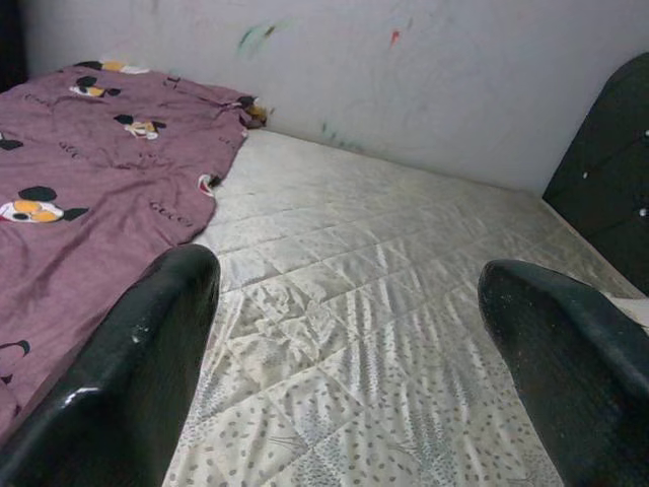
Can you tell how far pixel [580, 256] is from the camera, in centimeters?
118.8
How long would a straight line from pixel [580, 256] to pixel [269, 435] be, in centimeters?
108.7
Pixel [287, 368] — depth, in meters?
0.578
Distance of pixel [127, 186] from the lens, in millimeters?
834
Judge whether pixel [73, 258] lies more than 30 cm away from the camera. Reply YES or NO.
YES
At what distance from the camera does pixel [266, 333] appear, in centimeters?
62.5
